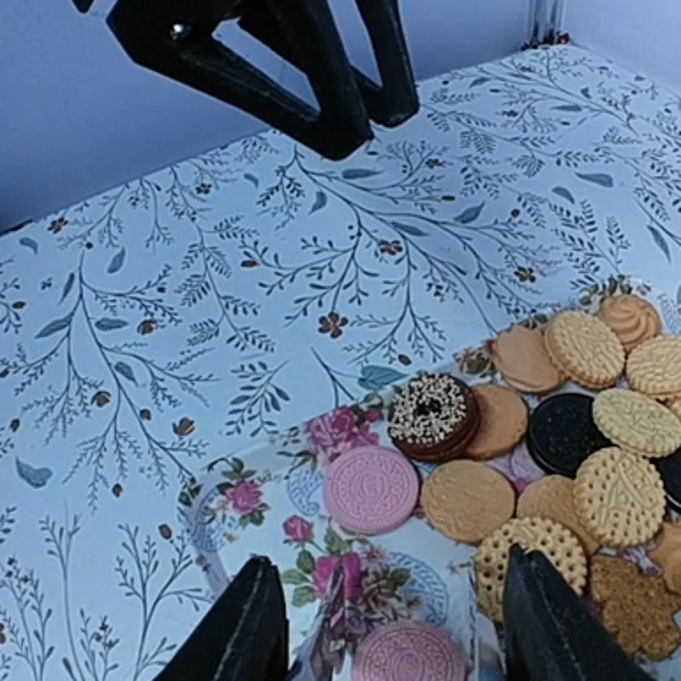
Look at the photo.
(1) Would the pink cookie at 371,493 be narrow enough to fit between fingers spread 3 cm apart?
(A) No (B) Yes
Solution: (A)
(2) Relative position in the image: is the flowered tray at 256,505 right or left of the pink cookie at 371,493?
(A) left (B) right
Solution: (A)
